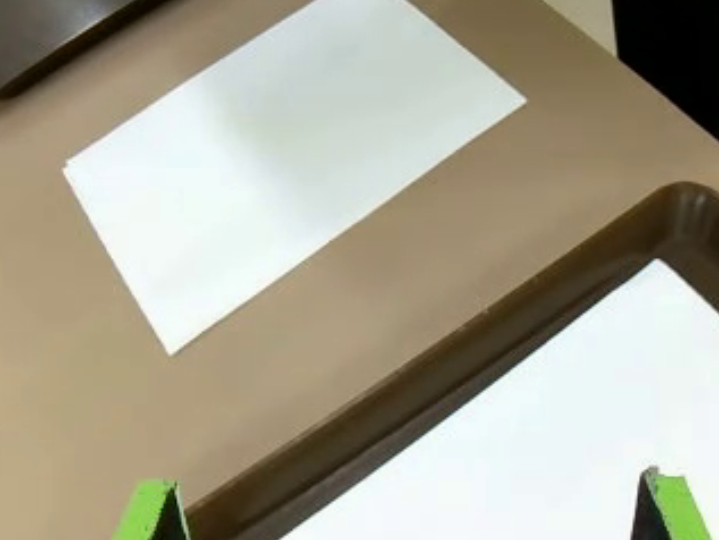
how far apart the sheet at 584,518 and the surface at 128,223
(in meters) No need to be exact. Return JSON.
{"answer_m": 0.37}

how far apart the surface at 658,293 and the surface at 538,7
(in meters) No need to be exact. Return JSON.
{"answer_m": 0.26}

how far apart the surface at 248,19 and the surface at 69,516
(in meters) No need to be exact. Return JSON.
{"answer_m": 0.42}

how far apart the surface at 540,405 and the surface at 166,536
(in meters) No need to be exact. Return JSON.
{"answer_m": 0.33}

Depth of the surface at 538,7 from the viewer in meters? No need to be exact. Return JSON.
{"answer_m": 0.60}

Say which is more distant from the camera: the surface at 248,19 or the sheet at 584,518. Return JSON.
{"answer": "surface at 248,19"}

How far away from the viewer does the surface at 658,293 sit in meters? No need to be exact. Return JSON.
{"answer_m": 0.45}

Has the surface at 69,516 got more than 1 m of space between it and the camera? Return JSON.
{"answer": false}

